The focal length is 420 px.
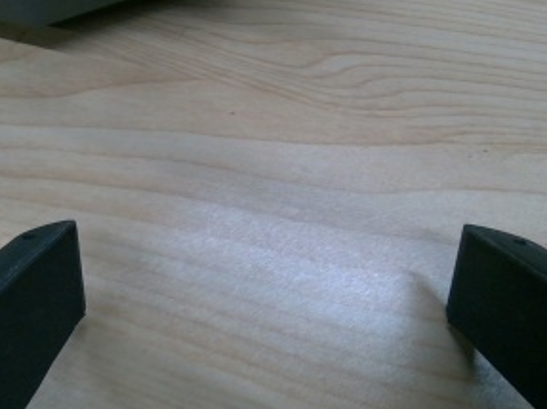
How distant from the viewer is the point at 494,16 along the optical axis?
0.419 ft

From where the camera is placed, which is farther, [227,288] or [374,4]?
[374,4]

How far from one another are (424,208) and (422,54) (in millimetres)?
46

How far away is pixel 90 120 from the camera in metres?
0.107

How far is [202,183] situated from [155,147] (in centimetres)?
1.6

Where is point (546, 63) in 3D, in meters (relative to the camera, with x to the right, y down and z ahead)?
(0.073, -0.038, 0.121)

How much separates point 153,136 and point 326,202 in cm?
4.7

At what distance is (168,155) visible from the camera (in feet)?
0.336

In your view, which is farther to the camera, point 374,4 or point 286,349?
point 374,4

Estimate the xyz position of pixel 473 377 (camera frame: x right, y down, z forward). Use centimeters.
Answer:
(3.8, 3.3, 8.3)

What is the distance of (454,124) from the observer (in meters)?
0.111

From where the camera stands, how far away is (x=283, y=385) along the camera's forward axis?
84 millimetres

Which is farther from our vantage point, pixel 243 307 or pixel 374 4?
pixel 374 4

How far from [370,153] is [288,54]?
3.7cm

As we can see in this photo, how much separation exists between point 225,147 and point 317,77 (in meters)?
0.033

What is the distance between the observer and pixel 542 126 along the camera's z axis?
112 mm

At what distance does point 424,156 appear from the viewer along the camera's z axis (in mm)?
107

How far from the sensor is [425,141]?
108 mm

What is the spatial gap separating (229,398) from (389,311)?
38 millimetres

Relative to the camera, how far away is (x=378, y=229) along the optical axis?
9.8 cm

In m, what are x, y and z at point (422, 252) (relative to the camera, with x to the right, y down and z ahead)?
(0.033, 0.011, 0.097)
